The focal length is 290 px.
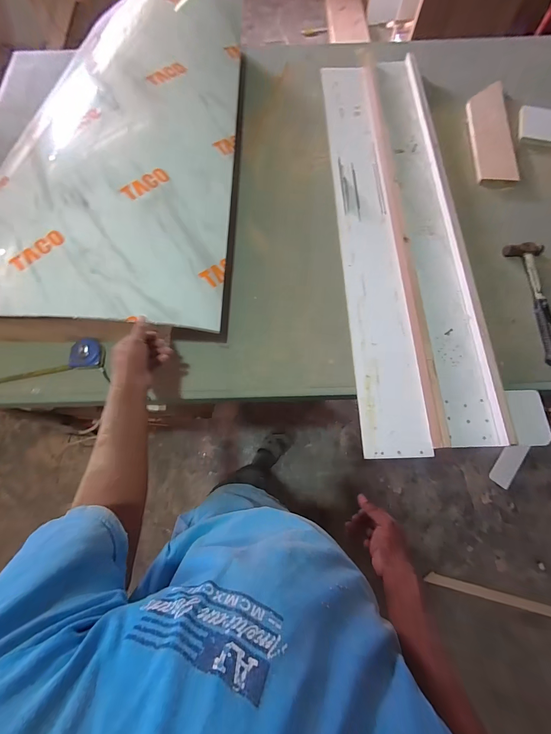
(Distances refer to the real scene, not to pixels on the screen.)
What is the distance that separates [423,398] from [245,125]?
96.9 centimetres

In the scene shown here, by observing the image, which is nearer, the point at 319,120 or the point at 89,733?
the point at 89,733

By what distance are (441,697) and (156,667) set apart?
434mm

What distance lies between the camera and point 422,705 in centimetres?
22.9

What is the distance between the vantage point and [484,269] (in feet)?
2.428

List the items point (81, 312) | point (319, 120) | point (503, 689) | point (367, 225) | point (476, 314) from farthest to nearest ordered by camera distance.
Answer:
point (503, 689) → point (319, 120) → point (367, 225) → point (476, 314) → point (81, 312)

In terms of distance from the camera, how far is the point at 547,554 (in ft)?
4.139

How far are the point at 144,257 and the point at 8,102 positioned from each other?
97.7cm

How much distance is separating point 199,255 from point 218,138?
0.361m

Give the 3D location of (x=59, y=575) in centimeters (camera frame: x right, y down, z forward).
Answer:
(-15.9, 15.4, 21.4)

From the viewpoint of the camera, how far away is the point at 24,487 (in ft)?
4.765

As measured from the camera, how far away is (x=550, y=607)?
1245mm

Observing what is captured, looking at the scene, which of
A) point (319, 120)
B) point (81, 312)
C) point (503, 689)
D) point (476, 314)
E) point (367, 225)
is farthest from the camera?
point (503, 689)

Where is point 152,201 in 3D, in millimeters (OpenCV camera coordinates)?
(-277, -375, 659)

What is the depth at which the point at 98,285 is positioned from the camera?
0.582m

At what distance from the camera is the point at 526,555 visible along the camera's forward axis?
1.279m

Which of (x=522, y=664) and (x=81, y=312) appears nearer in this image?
(x=81, y=312)

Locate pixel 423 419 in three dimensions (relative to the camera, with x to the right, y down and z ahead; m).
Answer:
(0.313, 0.110, 0.616)

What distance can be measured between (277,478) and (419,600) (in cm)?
95.4

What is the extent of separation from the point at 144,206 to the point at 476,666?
2104 mm

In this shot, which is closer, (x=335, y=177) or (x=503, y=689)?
(x=335, y=177)

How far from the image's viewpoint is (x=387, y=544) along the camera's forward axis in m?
0.508

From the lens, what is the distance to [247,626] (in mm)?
194
